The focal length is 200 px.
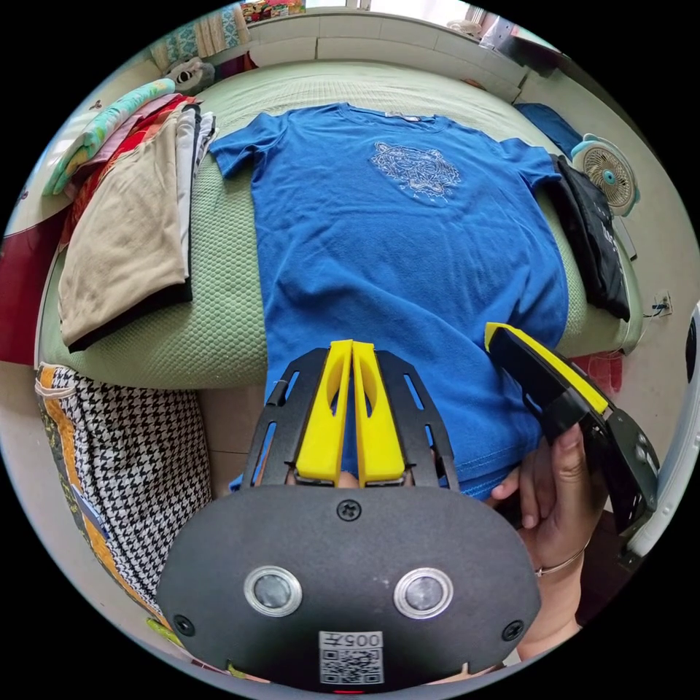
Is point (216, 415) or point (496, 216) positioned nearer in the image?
point (496, 216)

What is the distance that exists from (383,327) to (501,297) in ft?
0.505

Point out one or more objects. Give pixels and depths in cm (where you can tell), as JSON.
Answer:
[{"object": "houndstooth bag", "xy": [124, 474]}, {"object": "blue t-shirt", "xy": [394, 240], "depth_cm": 20.3}, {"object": "green bed", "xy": [227, 321], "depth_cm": 19.9}]

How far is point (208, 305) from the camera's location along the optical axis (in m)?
0.194

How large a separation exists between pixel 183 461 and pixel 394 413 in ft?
2.243

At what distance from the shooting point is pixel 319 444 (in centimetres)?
7.0

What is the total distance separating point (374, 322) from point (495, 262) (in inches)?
7.18

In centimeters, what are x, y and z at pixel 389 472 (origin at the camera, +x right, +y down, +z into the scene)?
(1.2, 4.0, 6.3)

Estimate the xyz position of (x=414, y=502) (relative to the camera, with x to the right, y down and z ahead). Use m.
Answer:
(0.017, 0.042, 0.048)

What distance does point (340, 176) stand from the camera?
20.9cm

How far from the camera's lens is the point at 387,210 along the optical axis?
208 mm

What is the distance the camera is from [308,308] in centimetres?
18.9

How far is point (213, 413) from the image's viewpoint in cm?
59.6

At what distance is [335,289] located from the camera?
18.5 centimetres

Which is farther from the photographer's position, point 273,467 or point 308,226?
point 308,226

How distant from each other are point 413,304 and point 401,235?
3.50 inches

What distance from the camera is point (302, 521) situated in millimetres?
43

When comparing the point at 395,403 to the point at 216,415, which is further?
the point at 216,415
